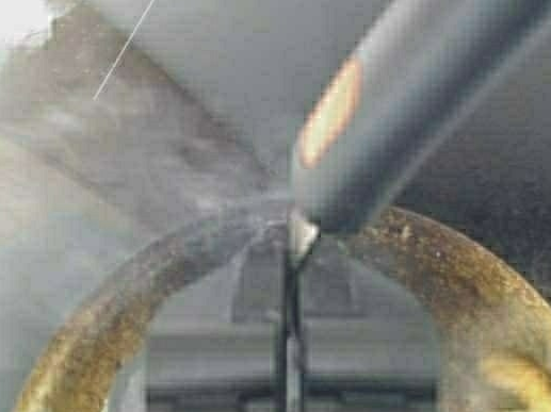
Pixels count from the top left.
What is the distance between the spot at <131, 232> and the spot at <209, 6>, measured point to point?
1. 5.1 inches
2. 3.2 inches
1.

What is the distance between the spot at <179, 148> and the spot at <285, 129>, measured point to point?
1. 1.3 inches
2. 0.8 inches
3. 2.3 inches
3.

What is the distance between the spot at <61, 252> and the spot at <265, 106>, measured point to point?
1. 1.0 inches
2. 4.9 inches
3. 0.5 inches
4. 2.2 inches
2.

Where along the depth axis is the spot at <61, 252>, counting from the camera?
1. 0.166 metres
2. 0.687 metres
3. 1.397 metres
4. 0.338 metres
4.

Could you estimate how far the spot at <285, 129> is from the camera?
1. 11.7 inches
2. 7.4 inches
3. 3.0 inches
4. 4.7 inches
1.

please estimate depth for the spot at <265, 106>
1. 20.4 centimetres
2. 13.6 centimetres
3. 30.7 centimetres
3.

